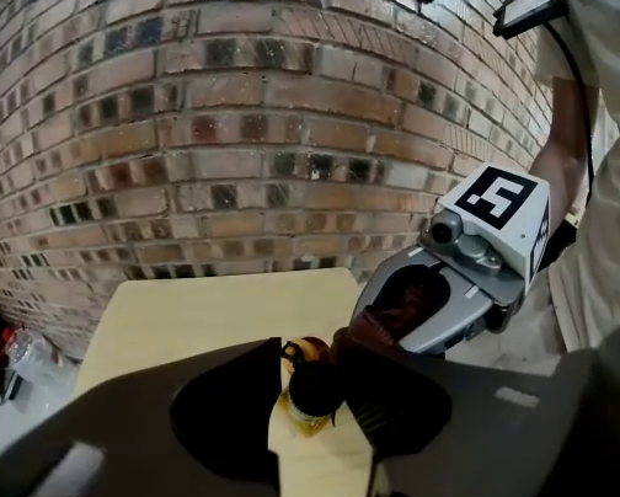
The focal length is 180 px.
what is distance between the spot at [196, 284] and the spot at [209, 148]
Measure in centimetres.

Approximately 29.8 centimetres

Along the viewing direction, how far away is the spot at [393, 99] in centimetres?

Approximately 27.2 centimetres

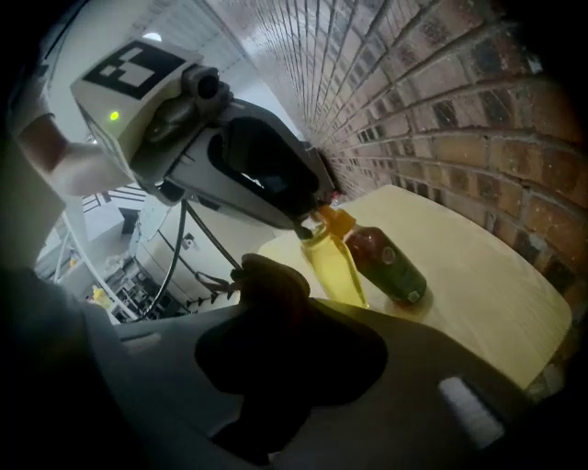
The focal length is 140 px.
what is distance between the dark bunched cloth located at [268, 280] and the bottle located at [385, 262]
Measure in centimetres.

Approximately 11.5 centimetres

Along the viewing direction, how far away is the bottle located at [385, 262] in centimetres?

Approximately 12.5 centimetres

